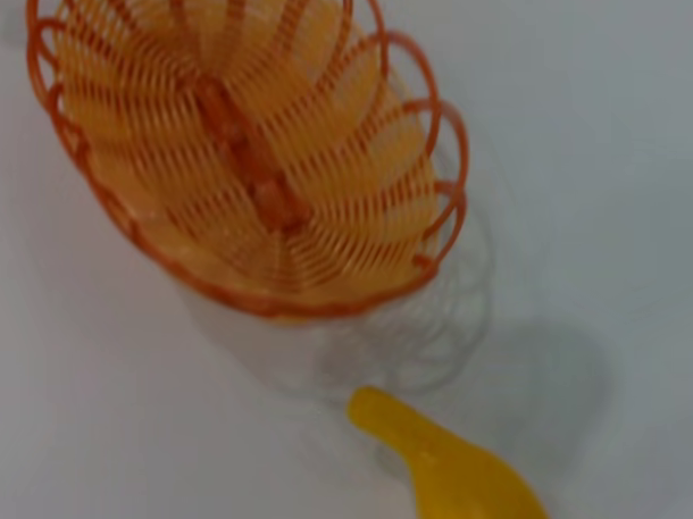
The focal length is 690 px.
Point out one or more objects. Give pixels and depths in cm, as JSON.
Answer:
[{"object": "basket", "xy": [247, 158], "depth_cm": 26.9}]

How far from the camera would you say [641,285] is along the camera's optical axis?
0.272m

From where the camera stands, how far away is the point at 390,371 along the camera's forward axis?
24.4 centimetres

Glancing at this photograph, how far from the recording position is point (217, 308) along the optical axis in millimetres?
246

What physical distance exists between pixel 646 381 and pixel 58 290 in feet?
0.703

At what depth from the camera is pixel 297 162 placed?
0.884 ft

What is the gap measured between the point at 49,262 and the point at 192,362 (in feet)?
0.208

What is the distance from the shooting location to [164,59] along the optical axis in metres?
0.279

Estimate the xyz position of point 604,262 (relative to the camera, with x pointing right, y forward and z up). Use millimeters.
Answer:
(103, 274, -1)

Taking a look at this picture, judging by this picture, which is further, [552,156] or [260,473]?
[552,156]

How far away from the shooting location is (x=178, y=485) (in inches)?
8.65

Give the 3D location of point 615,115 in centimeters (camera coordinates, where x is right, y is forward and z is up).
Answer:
(11.9, 30.8, 6.4)

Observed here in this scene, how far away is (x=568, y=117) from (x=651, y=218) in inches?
2.22

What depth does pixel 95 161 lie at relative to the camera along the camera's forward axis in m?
0.225

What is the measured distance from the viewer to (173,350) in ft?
0.780

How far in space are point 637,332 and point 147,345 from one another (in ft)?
0.594

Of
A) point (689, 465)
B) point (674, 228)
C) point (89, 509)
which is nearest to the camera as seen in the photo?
point (89, 509)

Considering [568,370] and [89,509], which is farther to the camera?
[568,370]
